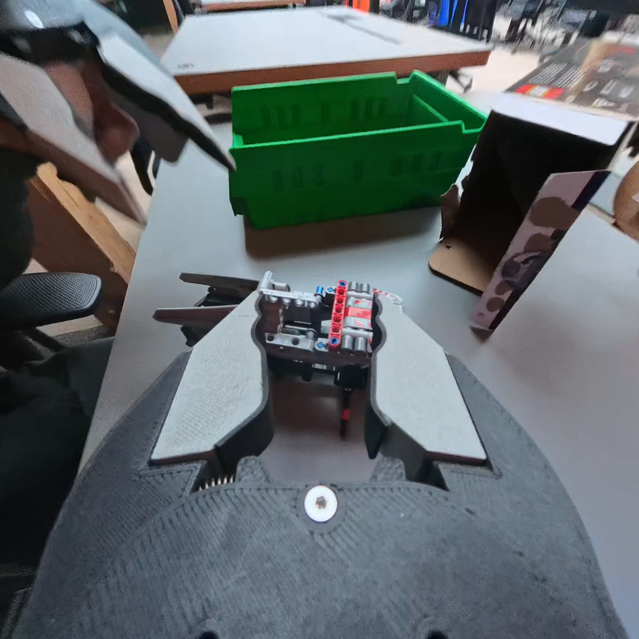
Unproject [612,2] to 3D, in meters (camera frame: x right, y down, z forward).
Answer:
(1.386, -1.499, 1.268)

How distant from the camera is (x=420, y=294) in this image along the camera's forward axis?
0.28 m

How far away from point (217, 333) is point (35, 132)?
15.3cm

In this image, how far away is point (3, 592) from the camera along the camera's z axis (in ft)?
0.61

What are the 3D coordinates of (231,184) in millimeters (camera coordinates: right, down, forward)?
(-97, -148, 294)

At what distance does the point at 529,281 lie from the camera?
0.20m

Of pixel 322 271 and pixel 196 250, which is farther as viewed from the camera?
pixel 196 250

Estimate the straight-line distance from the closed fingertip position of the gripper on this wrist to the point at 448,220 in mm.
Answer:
243

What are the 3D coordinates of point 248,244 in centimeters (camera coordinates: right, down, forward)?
(-8.9, -9.5, 33.8)

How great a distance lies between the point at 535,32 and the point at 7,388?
21.193ft

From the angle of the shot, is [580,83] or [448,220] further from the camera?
[448,220]

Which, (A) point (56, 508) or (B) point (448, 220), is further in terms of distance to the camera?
(B) point (448, 220)

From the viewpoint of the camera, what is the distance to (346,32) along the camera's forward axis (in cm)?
82.4

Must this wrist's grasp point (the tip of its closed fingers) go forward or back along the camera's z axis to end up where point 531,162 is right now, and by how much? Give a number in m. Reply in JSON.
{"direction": "forward", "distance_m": 0.108}

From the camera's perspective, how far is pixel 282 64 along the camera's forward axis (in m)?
0.56

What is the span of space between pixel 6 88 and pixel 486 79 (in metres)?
4.36

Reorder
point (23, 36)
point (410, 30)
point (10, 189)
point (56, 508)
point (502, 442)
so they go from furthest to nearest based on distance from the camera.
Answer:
1. point (410, 30)
2. point (10, 189)
3. point (56, 508)
4. point (23, 36)
5. point (502, 442)

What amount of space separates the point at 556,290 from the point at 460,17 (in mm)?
3409

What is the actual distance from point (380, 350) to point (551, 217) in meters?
0.16

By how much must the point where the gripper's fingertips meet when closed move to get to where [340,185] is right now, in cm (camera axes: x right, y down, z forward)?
(2.6, -14.6, 16.7)

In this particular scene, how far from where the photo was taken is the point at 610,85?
0.701 feet

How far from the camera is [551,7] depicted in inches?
139.81

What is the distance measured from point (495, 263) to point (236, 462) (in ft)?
1.08

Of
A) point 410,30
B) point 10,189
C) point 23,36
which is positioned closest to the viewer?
point 23,36

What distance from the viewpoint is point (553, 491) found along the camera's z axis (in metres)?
0.06

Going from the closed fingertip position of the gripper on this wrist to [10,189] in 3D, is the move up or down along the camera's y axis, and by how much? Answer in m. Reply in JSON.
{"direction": "up", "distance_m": 0.101}

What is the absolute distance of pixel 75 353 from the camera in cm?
37.1
